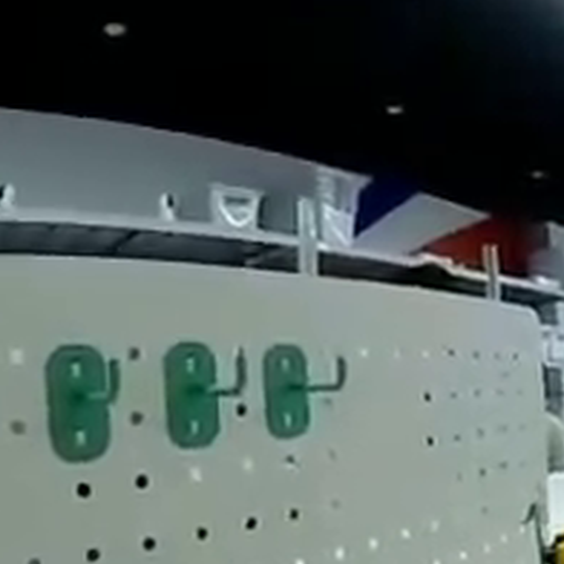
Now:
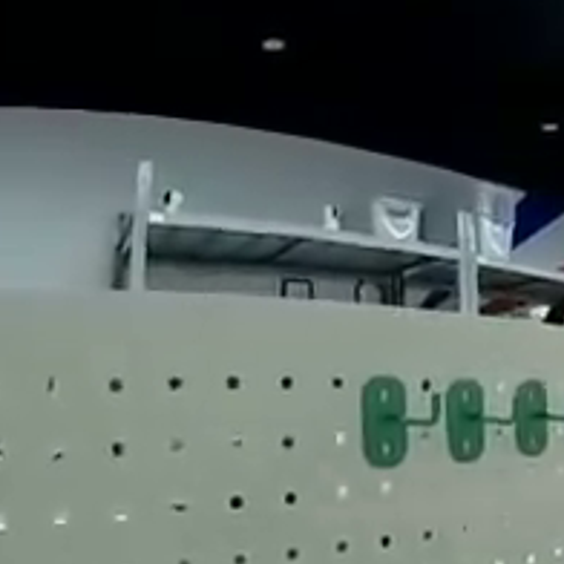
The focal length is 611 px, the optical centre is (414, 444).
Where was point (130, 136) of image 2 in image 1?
out of view
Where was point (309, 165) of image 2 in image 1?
[149, 155]
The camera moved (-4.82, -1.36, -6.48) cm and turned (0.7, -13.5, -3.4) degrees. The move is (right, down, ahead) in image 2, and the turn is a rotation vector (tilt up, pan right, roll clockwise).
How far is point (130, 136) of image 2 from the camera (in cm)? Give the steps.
Same point in image 1: out of view, so can't triangulate
Depth by eye ~ 239.1 cm
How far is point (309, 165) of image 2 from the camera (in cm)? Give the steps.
Same point in image 1: (149, 155)
Lens distortion: too large to triangulate
Depth by eye ~ 293.1 cm
